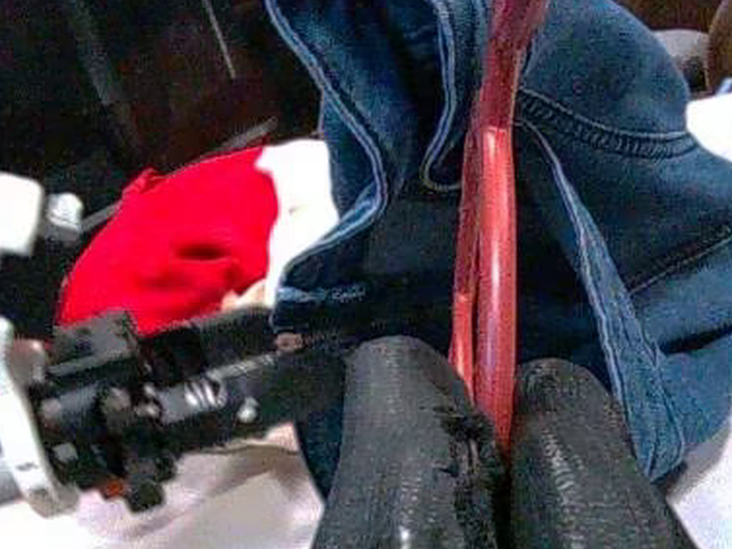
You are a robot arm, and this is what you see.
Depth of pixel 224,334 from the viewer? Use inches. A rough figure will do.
13in or so.
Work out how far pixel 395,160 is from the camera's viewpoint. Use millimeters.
I'd say 208mm.
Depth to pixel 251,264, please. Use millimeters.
484mm from the camera.
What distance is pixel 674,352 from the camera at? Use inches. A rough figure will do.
Estimated at 13in.
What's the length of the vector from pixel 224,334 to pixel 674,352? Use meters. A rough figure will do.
About 0.19m apart.
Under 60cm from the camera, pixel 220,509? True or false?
true
